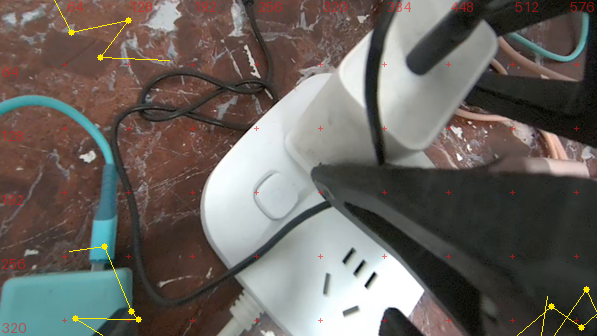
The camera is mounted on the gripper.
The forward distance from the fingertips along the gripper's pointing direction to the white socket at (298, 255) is 36 mm.
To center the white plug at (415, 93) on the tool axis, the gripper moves 44 mm right and 58 mm up.
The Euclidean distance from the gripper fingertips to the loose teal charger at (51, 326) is 70 mm.
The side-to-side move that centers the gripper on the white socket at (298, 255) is 17 mm right.
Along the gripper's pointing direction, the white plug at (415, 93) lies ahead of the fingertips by 24 mm.
